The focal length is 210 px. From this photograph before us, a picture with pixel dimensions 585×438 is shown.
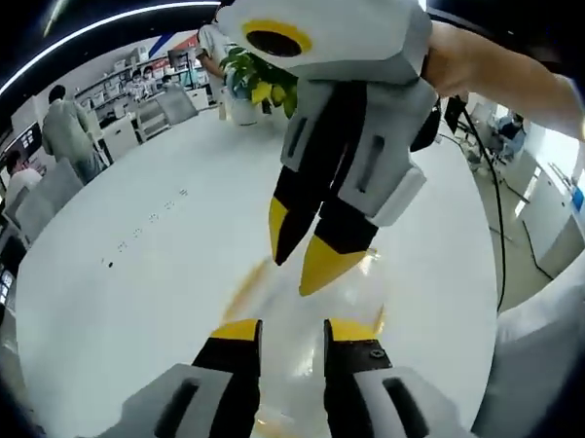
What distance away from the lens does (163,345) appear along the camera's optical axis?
17.3 cm

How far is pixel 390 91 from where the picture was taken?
0.215 feet

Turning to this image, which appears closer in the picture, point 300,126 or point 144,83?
point 300,126

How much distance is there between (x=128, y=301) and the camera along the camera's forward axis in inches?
8.21

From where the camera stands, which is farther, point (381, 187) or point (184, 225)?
point (184, 225)

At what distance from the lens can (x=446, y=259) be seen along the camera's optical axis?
24.6 cm

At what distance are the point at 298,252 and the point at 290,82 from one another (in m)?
0.395

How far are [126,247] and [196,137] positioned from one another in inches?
18.94

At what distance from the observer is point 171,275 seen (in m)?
0.245

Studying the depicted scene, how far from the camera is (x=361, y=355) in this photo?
6.8cm

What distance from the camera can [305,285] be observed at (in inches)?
4.46

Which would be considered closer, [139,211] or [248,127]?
[139,211]

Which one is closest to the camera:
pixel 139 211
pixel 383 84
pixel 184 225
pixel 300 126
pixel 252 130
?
pixel 383 84

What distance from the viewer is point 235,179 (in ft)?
1.330

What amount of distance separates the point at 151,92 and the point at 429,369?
541.0 centimetres

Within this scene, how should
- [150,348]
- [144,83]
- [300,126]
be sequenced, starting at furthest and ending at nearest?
1. [144,83]
2. [150,348]
3. [300,126]

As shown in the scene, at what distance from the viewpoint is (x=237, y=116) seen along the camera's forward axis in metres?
0.653

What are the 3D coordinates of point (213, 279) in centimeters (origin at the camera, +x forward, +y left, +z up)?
(24.3, 10.1, -7.7)

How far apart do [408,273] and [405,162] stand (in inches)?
8.72

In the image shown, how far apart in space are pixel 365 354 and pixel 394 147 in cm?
8.7

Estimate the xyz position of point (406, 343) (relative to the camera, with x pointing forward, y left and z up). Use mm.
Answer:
(173, -127, -137)

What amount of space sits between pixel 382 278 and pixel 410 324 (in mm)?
71

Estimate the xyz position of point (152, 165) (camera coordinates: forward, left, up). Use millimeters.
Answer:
(504, 424, 163)
